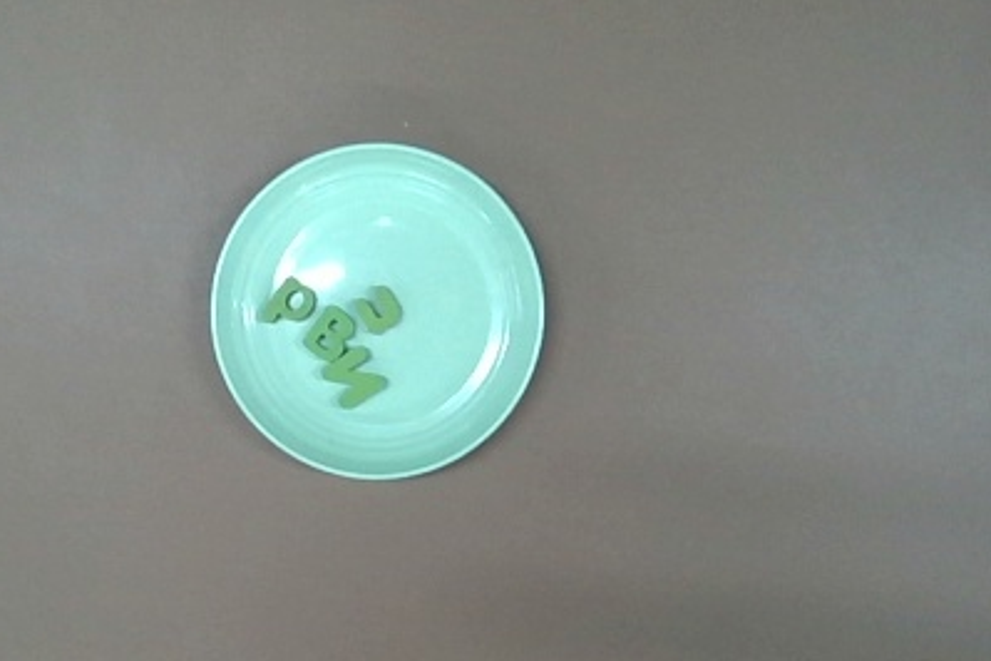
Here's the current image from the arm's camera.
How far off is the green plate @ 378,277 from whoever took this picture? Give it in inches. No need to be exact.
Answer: I'd say 23 inches.
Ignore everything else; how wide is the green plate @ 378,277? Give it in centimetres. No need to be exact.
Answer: Somewhere near 20 centimetres.
